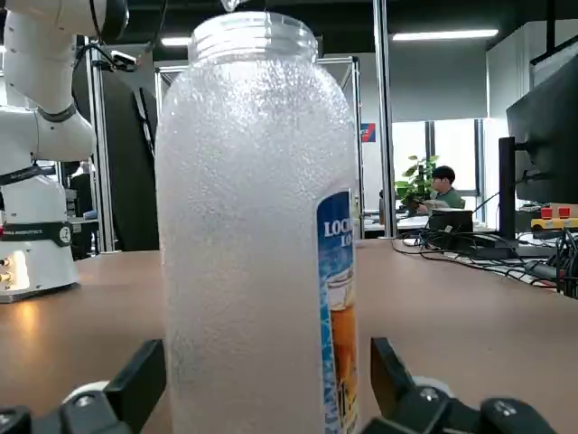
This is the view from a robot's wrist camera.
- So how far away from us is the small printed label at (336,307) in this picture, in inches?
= 5.3
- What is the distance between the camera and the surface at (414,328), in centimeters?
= 44.9
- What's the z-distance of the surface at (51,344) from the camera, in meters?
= 0.448
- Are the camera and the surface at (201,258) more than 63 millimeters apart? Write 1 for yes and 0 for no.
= 1
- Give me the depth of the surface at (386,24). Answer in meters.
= 1.412
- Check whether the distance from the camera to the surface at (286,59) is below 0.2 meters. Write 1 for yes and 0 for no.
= 1
